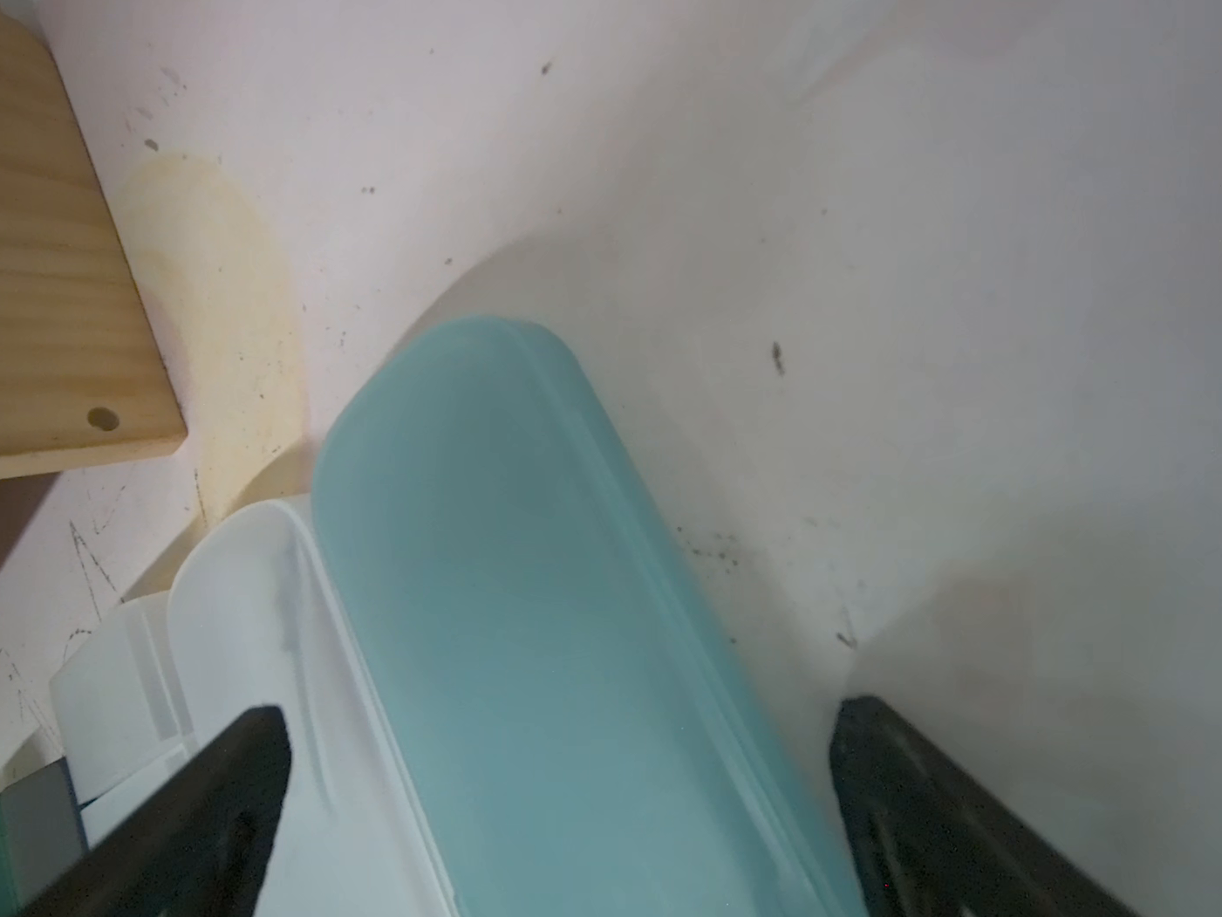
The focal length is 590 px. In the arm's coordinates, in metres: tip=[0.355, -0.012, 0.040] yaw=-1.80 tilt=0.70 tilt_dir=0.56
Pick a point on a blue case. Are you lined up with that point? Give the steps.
Blue case: at (540, 578)
Where the gripper would land if lowered straight down: (596, 700)
Gap right in the image ≈ -0.012 m
Gap up in the image ≈ 0.019 m
Image right, in the arm's axes = (cos(yaw), sin(yaw)) = (cos(-1.80), sin(-1.80)) = (-0.227, -0.974)
Image up, in the arm's axes = (-sin(yaw), cos(yaw)) = (0.974, -0.227)
Move = gap right * image right + gap up * image up = -0.012 * (-0.227, -0.974) + 0.019 * (0.974, -0.227) = (0.021, 0.007) m
Goal = tip + move = (0.355, -0.012) + (0.021, 0.007) = (0.376, -0.005) m
Distance to move = sqrt(0.021^2 + 0.007^2) = 0.022 m
Lined up (within 0.02 m)? 0.022 >= 0.02, so no
